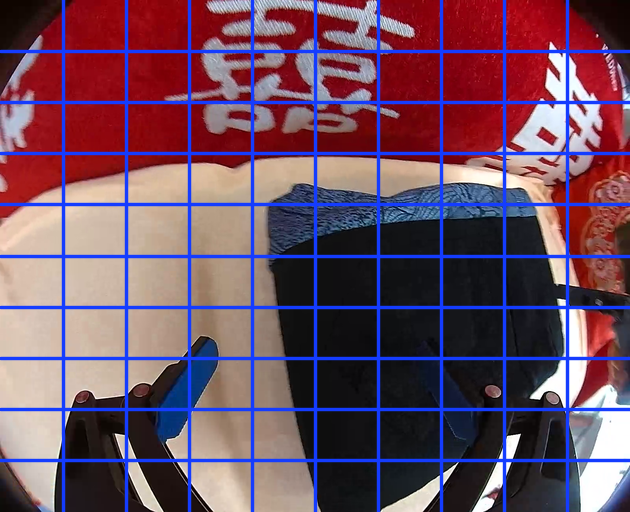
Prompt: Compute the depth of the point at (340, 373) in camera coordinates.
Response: about 11.0 centimeters

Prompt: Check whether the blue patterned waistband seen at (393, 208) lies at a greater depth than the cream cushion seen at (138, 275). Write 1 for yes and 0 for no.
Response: 0

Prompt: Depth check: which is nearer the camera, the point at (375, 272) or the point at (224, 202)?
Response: the point at (375, 272)

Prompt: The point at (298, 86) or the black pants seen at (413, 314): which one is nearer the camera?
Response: the black pants seen at (413, 314)

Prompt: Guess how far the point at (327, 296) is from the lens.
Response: about 12.0 centimeters

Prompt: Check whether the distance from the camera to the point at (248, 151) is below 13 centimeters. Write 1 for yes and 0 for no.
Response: 0

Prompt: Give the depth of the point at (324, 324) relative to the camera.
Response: about 11.7 centimeters

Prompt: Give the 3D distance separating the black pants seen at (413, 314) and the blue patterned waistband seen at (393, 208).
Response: about 6.0 centimeters

